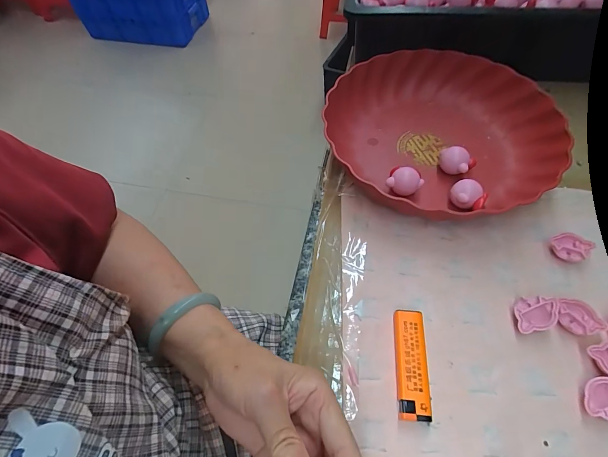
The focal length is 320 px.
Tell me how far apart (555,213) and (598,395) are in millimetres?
175

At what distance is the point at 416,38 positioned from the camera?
0.450 meters

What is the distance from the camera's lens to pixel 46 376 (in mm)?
157

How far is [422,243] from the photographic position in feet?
1.033

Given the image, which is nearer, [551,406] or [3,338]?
[3,338]

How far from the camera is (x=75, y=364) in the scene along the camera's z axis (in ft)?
0.568

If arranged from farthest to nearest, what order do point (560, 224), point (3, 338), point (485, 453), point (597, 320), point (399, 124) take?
point (399, 124)
point (560, 224)
point (597, 320)
point (485, 453)
point (3, 338)

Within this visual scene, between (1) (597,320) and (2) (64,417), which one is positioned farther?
(1) (597,320)

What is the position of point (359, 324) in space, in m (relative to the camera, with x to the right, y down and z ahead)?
(0.048, 0.084, 0.277)

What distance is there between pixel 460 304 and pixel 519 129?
9.35 inches

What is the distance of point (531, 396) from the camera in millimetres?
243

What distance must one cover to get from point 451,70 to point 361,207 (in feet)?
0.785

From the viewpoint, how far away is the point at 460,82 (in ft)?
1.378

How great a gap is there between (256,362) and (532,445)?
8.05 inches

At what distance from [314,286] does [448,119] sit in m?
0.294

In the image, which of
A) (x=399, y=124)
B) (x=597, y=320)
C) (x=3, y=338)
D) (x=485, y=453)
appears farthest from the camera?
(x=399, y=124)

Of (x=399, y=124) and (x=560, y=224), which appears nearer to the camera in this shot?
(x=560, y=224)

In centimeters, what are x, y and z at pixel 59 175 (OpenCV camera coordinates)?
(-19.4, -4.2, 25.3)

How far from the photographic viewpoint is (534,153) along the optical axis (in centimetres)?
34.9

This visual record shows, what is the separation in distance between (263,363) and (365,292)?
0.382 ft

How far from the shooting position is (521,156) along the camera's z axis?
362 mm

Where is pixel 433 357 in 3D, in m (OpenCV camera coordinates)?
(0.105, 0.105, 0.260)

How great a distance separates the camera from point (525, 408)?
239 millimetres
